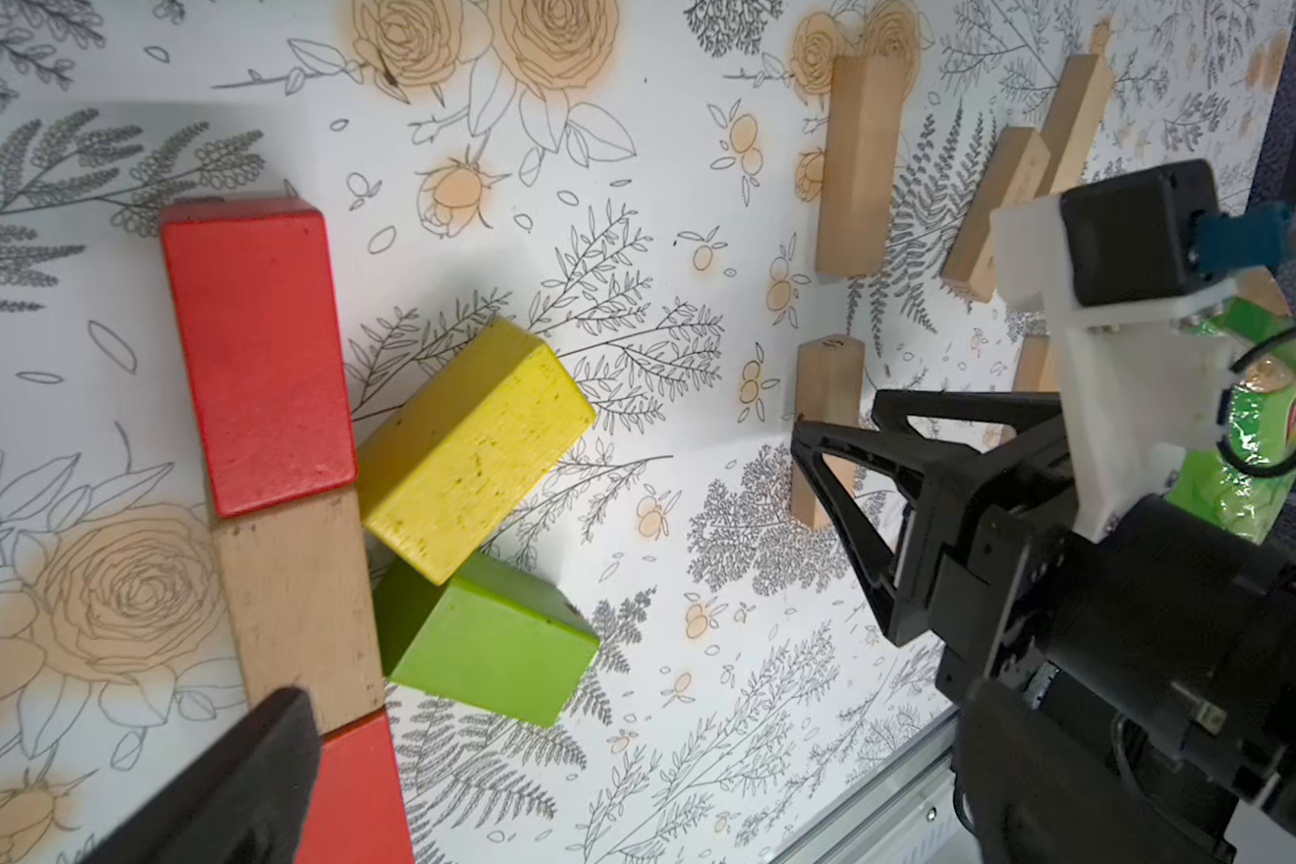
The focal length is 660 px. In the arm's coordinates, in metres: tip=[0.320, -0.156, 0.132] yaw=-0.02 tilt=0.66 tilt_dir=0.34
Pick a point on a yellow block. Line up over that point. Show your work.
Yellow block: at (490, 424)
Spot straight below the gripper: (426, 490)
Gap right in the picture ≈ 0.018 m
Gap up in the picture ≈ 0.013 m
Picture right, in the arm's axes = (cos(yaw), sin(yaw)) = (cos(-0.02), sin(-0.02)) = (1.000, -0.020)
Picture up, in the arm's axes = (-sin(yaw), cos(yaw)) = (0.020, 1.000)
Move = gap right · picture right + gap up · picture up = 0.018 · (1.000, -0.020) + 0.013 · (0.020, 1.000) = (0.018, 0.013) m
New position = tip + move = (0.320, -0.156) + (0.018, 0.013) = (0.338, -0.143) m
Distance to move = √(0.018² + 0.013²) = 0.022 m
Lined up before the move (within 0.02 m)? 0.022 ≥ 0.02, so no
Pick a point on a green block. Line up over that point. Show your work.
Green block: at (483, 641)
Spot straight below the gripper: (426, 490)
Gap right in the picture ≈ 0.013 m
Gap up in the picture ≈ -0.047 m
Picture right, in the arm's axes = (cos(yaw), sin(yaw)) = (cos(-0.02), sin(-0.02)) = (1.000, -0.020)
Picture up, in the arm's axes = (-sin(yaw), cos(yaw)) = (0.020, 1.000)
Move = gap right · picture right + gap up · picture up = 0.013 · (1.000, -0.020) + (-0.047) · (0.020, 1.000) = (0.012, -0.047) m
New position = tip + move = (0.320, -0.156) + (0.012, -0.047) = (0.332, -0.203) m
Distance to move = √(0.012² + (-0.047)²) = 0.049 m
Lined up before the move (within 0.02 m)? 0.049 ≥ 0.02, so no
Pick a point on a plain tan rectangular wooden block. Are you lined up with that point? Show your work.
Plain tan rectangular wooden block: at (294, 567)
Spot straight below the gripper: (426, 490)
Gap right in the picture ≈ -0.030 m
Gap up in the picture ≈ -0.009 m
Picture right, in the arm's axes = (cos(yaw), sin(yaw)) = (cos(-0.02), sin(-0.02)) = (1.000, -0.020)
Picture up, in the arm's axes = (-sin(yaw), cos(yaw)) = (0.020, 1.000)
Move = gap right · picture right + gap up · picture up = -0.030 · (1.000, -0.020) + (-0.009) · (0.020, 1.000) = (-0.030, -0.008) m
New position = tip + move = (0.320, -0.156) + (-0.030, -0.008) = (0.290, -0.164) m
Distance to move = √((-0.030)² + (-0.008)²) = 0.031 m
Lined up (within 0.02 m)? 0.031 ≥ 0.02, so no
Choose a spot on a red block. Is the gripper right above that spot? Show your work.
Red block: at (248, 252)
Spot straight below the gripper: (426, 490)
Gap right in the picture ≈ -0.031 m
Gap up in the picture ≈ 0.057 m
Picture right, in the arm's axes = (cos(yaw), sin(yaw)) = (cos(-0.02), sin(-0.02)) = (1.000, -0.020)
Picture up, in the arm's axes = (-sin(yaw), cos(yaw)) = (0.020, 1.000)
Move = gap right · picture right + gap up · picture up = -0.031 · (1.000, -0.020) + 0.057 · (0.020, 1.000) = (-0.030, 0.058) m
New position = tip + move = (0.320, -0.156) + (-0.030, 0.058) = (0.290, -0.098) m
Distance to move = √((-0.030)² + 0.058²) = 0.065 m
Lined up (within 0.02 m)? 0.065 ≥ 0.02, so no
